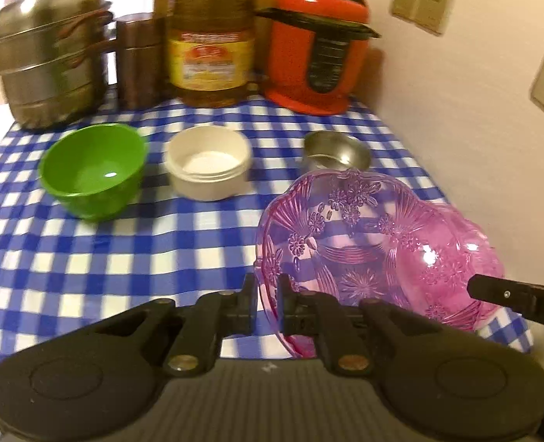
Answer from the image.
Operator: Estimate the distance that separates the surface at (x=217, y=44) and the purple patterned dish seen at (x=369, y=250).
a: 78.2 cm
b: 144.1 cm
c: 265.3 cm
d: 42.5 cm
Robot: d: 42.5 cm
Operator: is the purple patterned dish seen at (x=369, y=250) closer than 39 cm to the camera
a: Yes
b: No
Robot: a: Yes
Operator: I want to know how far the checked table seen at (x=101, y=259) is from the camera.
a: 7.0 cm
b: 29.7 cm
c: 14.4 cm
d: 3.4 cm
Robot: b: 29.7 cm
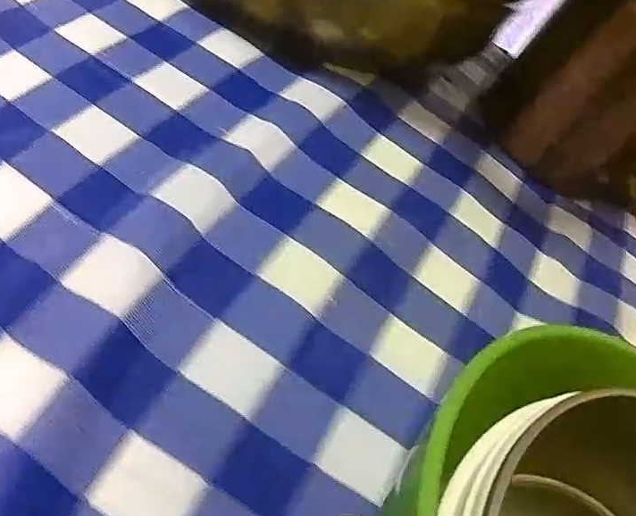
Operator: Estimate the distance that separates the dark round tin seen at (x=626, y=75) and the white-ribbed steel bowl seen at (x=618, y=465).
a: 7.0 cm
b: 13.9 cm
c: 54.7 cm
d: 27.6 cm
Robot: d: 27.6 cm
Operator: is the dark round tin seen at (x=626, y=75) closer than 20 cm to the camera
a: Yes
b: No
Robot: b: No
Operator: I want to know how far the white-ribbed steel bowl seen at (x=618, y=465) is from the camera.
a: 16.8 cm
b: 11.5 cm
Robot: a: 16.8 cm
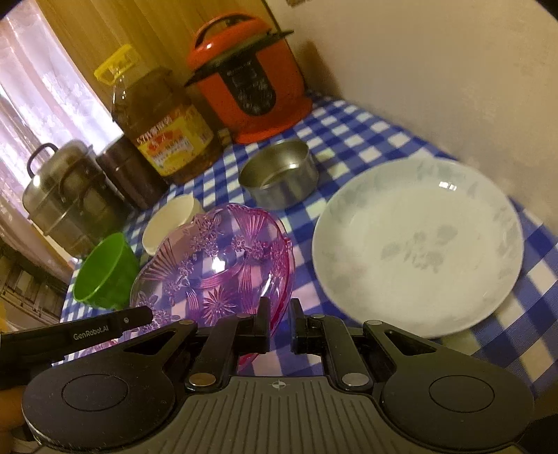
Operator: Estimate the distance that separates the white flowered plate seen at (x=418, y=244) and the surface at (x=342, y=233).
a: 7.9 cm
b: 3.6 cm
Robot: a: 7.9 cm
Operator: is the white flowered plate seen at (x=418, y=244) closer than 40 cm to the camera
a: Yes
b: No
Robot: a: Yes
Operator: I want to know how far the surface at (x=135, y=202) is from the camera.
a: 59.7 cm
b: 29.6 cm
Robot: a: 59.7 cm
